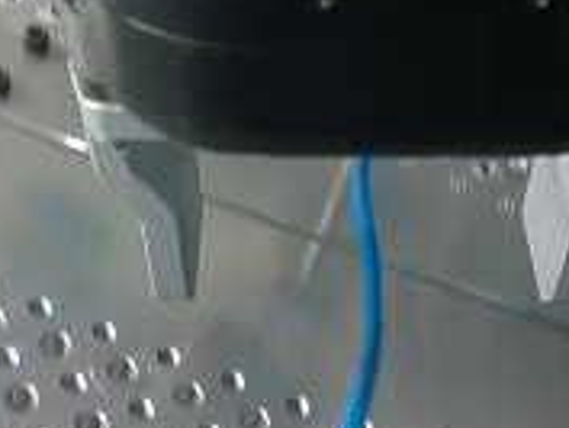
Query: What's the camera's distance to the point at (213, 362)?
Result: 11.1 inches
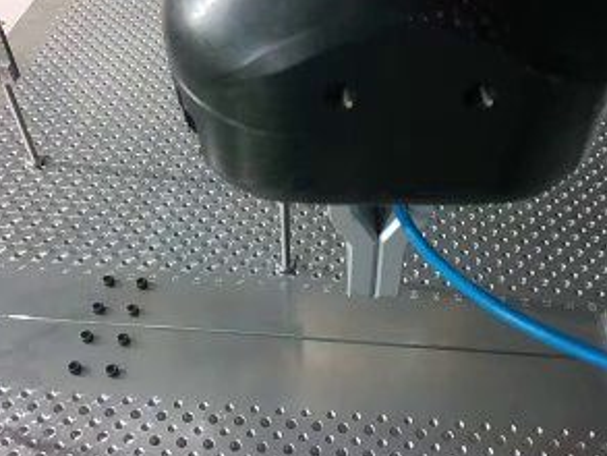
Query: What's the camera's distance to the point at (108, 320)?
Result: 21.6 inches
